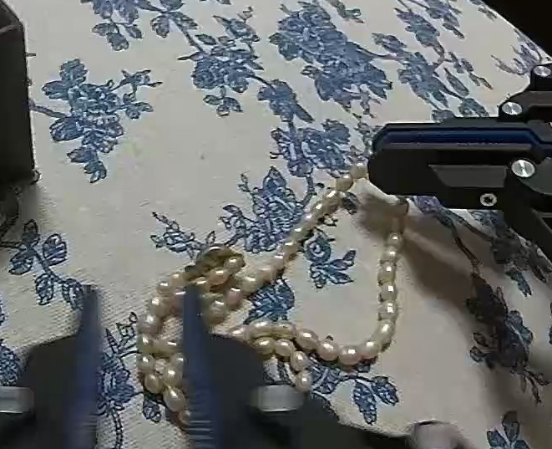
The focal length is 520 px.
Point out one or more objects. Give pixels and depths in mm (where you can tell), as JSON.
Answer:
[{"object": "pearl necklace", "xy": [280, 266]}, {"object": "blue-flowered cloth", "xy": [184, 4], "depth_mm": 216}]

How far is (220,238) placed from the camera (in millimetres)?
154

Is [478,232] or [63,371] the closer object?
[63,371]

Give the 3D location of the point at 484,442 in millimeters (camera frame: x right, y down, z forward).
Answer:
(69, 68, 144)

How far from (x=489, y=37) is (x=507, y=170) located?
0.20 m

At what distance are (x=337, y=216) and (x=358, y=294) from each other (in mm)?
28

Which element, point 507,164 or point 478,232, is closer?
point 507,164

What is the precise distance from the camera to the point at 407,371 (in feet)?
0.49

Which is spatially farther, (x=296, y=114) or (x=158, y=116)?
(x=296, y=114)

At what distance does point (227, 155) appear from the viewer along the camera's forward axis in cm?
17.3

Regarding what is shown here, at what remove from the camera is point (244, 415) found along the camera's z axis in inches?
3.30

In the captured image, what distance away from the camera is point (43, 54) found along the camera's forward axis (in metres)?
0.17

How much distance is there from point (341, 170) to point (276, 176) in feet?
0.09

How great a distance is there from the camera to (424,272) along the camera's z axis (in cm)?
17.2

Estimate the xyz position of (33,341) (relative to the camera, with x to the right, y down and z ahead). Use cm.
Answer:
(-6.0, 3.1, 11.9)

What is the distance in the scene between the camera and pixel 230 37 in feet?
0.69

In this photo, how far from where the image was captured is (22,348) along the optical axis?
117 millimetres

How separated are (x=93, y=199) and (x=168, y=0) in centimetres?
11.7
